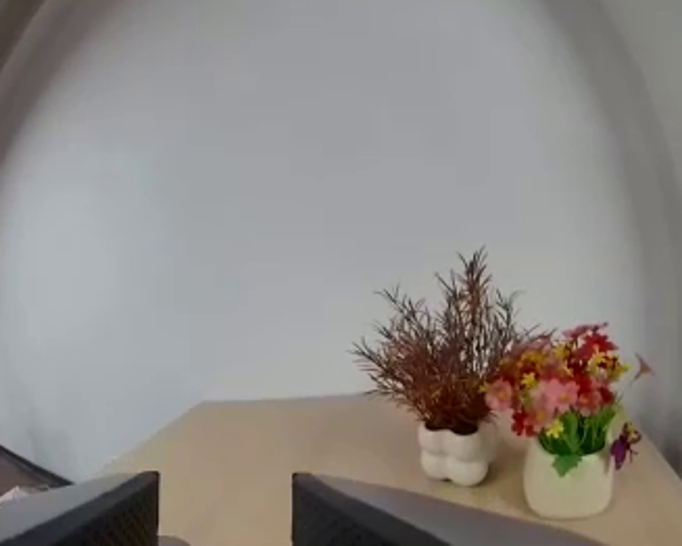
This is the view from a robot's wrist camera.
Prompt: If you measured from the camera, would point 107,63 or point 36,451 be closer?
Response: point 107,63

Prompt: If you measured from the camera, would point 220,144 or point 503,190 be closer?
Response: point 503,190

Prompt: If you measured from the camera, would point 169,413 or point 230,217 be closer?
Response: point 230,217

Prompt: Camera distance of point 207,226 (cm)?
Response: 85cm

